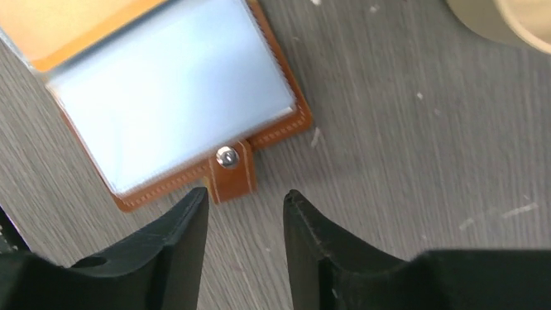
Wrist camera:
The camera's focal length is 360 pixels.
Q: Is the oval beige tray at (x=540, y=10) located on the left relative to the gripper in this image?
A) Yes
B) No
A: B) No
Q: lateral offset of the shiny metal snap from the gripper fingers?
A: Left by 0.007 m
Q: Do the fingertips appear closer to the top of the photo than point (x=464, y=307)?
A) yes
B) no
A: A) yes
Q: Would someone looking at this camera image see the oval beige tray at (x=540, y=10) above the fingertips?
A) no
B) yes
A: B) yes
